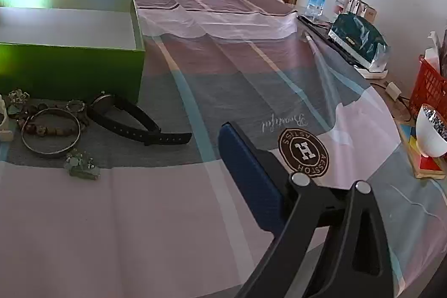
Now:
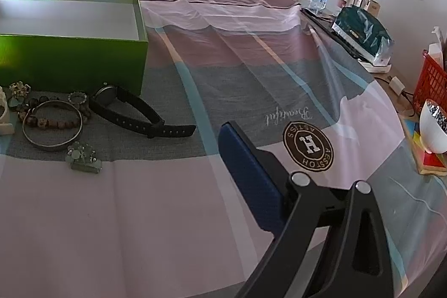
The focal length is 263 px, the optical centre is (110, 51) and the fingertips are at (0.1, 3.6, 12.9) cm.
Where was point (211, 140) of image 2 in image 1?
[207, 147]
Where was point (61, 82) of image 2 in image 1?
[60, 90]
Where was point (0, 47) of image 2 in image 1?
out of view
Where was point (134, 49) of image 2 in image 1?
[131, 58]
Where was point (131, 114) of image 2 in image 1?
[128, 122]
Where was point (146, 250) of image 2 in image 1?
[143, 253]
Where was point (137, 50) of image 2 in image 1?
[134, 59]
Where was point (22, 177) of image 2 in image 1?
[21, 183]
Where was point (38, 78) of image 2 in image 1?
[37, 85]
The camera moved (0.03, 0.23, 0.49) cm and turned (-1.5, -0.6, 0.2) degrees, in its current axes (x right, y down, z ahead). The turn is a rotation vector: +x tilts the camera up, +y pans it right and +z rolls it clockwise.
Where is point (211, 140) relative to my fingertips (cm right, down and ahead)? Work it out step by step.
Match in image 1: (207, 147)
Lens distortion: too large to triangulate
Depth ≈ 24.7 cm
Right of the camera ≈ 10.5 cm
Down from the camera ≈ 9.3 cm
Offset = (right, down, depth) - fingertips = (10.5, 9.3, 24.7) - (0.1, 3.6, 12.9) = (10.4, 5.7, 11.8) cm
Between the fingers? no
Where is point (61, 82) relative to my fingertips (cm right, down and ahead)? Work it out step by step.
Match in image 1: (60, 90)
Lens distortion: small
With the camera's turn undone = (60, 90) rotated by (1.5, 0.6, -0.2) degrees = (63, 83)
Parallax in x = 63 - 61 = 2 px, too small to triangulate
Depth ≈ 29.3 cm
Right of the camera = (x - centre x) × depth / focal length = (61 - 110) × 29.3 / 263 = -5.5 cm
Down from the camera = (y - centre y) × depth / focal length = (82 - 51) × 29.3 / 263 = 3.5 cm
Offset = (right, down, depth) - fingertips = (-5.5, 3.5, 29.3) - (0.1, 3.6, 12.9) = (-5.6, -0.1, 16.4) cm
Between the fingers? no
